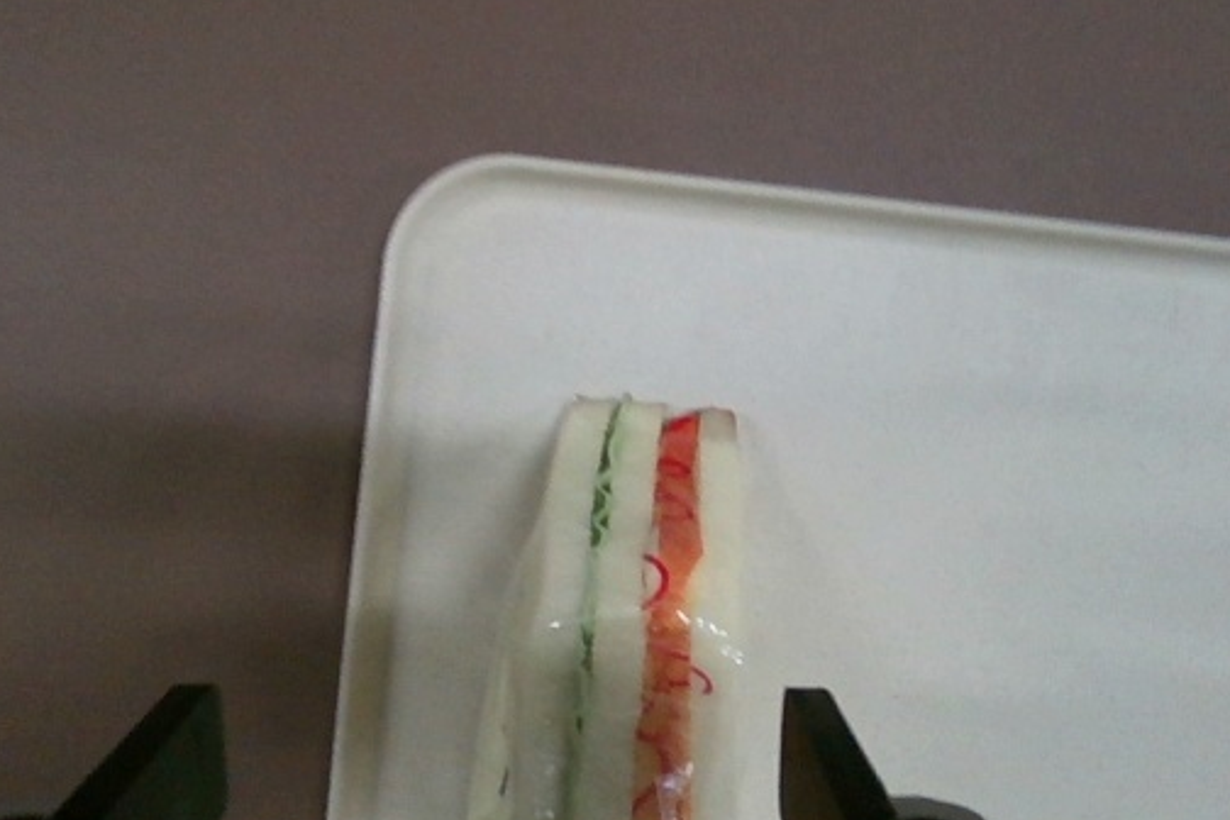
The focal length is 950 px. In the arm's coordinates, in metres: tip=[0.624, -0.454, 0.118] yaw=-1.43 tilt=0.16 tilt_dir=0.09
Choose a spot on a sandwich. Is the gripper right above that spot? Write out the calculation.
Sandwich: at (623, 679)
Where the gripper would land: (520, 644)
Offset right in the picture ≈ 0.021 m
Offset up in the picture ≈ -0.006 m
Picture right, in the arm's axes = (cos(yaw), sin(yaw)) = (cos(-1.43), sin(-1.43)) = (0.140, -0.990)
Picture up, in the arm's axes = (-sin(yaw), cos(yaw)) = (0.990, 0.140)
Move = offset right * picture right + offset up * picture up = 0.021 * (0.140, -0.990) + (-0.006) * (0.990, 0.140) = (-0.003, -0.022) m
New position = tip + move = (0.624, -0.454) + (-0.003, -0.022) = (0.621, -0.476) m
Length of the move = sqrt((-0.003)^2 + (-0.022)^2) = 0.022 m
Lined up (within 0.02 m)? 0.022 >= 0.02, so no
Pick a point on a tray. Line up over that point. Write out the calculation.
Tray: at (1065, 457)
Where the gripper would land: (520, 644)
Offset right in the picture ≈ 0.158 m
Offset up in the picture ≈ 0.031 m
Picture right, in the arm's axes = (cos(yaw), sin(yaw)) = (cos(-1.43), sin(-1.43)) = (0.140, -0.990)
Picture up, in the arm's axes = (-sin(yaw), cos(yaw)) = (0.990, 0.140)
Move = offset right * picture right + offset up * picture up = 0.158 * (0.140, -0.990) + 0.031 * (0.990, 0.140) = (0.053, -0.152) m
New position = tip + move = (0.624, -0.454) + (0.053, -0.152) = (0.677, -0.606) m
Length of the move = sqrt(0.053^2 + (-0.152)^2) = 0.161 m
Lined up already (within 0.02 m)? 0.161 >= 0.02, so no
